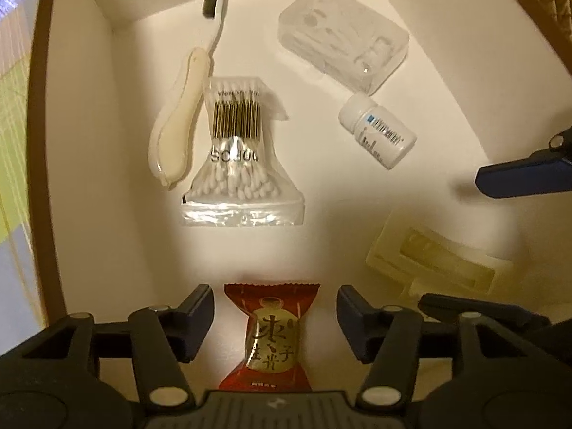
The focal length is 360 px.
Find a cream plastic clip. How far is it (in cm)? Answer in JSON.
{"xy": [438, 265], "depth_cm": 18.2}
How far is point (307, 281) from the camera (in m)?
0.211
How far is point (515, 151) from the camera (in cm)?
19.2
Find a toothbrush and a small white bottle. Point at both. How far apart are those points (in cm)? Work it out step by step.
Toothbrush: pixel (180, 114), depth: about 23.0 cm
Small white bottle: pixel (378, 132), depth: about 20.7 cm
Gap in the image plane: about 12.5 cm
Depth gap = 23.0 - 20.7 = 2.3 cm
Straight-line distance = sqrt(gap in the image plane^2 + depth gap^2) = sqrt(12.5^2 + 2.3^2) = 12.7 cm
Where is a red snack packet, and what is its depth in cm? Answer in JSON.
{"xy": [268, 343], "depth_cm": 17.4}
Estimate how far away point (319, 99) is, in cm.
24.4
